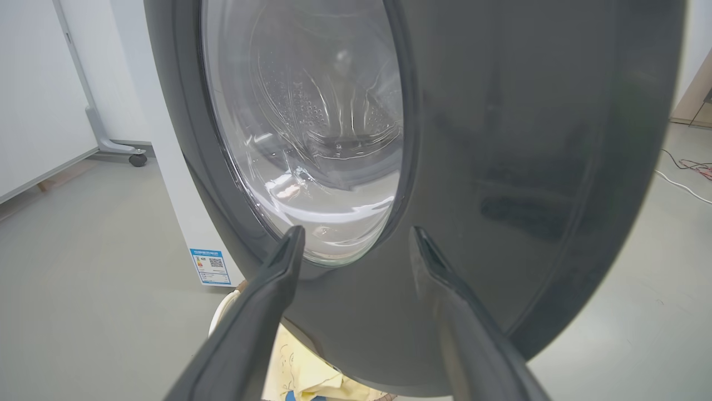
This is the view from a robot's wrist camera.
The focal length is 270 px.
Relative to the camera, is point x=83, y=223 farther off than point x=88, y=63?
nope
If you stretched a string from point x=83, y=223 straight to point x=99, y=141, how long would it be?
45.6cm
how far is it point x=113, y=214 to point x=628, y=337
146.9cm
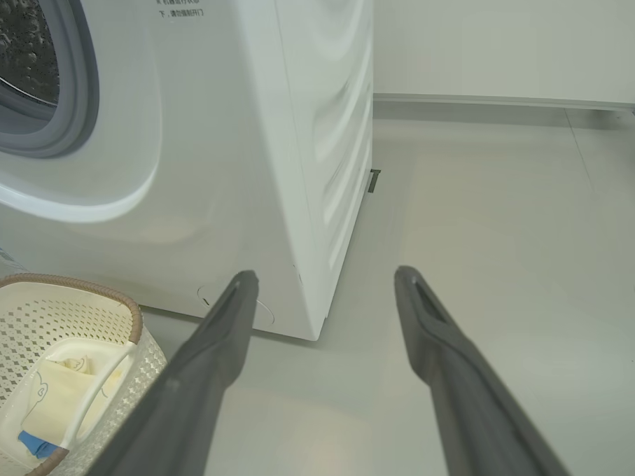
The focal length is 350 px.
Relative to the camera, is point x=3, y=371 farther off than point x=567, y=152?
nope
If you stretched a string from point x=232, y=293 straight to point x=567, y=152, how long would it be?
89.5cm
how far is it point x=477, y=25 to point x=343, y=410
77.2cm
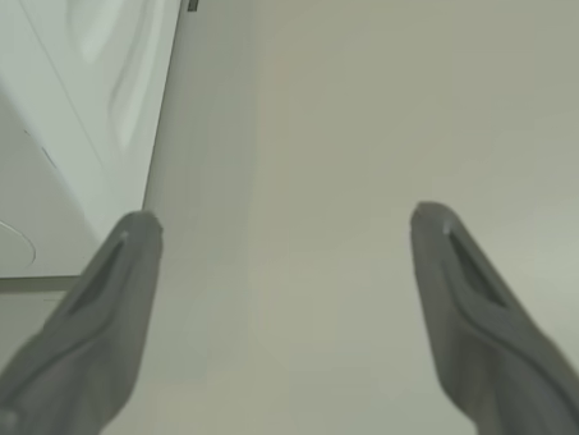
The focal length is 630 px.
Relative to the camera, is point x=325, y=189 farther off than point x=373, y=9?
nope
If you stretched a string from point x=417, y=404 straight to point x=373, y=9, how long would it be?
43.9cm
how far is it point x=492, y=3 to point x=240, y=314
44.8cm
